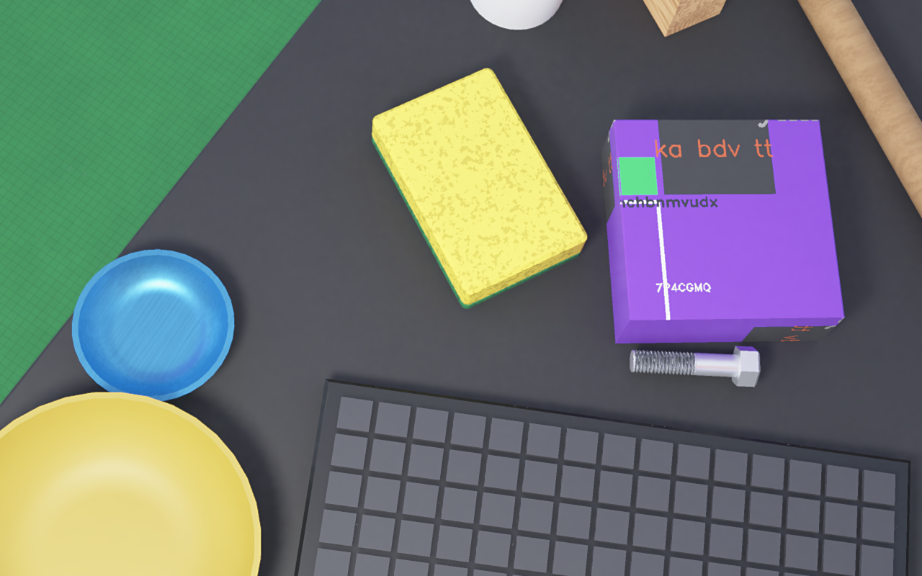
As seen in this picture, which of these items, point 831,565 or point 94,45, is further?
point 94,45

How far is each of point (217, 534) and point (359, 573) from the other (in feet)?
0.23

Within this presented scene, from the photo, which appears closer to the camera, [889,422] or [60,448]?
[60,448]

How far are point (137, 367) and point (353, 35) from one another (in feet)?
0.73

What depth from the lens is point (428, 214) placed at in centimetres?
76.9

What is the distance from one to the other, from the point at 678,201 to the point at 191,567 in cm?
30.5

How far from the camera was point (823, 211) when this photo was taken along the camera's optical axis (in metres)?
0.77

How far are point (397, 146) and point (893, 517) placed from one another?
1.032 ft

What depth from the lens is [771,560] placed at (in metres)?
0.73

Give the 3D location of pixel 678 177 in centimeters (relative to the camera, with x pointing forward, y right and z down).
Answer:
(77.0, 11.3, -5.7)

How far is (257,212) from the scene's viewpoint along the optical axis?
79.0 cm

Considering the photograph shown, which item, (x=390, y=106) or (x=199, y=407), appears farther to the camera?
(x=390, y=106)

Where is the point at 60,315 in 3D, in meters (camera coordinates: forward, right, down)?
(1.570, -0.421, 0.028)

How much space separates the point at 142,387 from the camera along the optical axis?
0.74m

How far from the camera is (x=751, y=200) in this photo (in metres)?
0.77

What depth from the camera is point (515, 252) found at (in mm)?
766

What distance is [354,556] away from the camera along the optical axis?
0.72 meters

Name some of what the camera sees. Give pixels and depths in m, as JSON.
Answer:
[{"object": "bowl", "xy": [153, 325], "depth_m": 0.761}, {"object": "bolt", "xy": [701, 363], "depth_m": 0.766}]
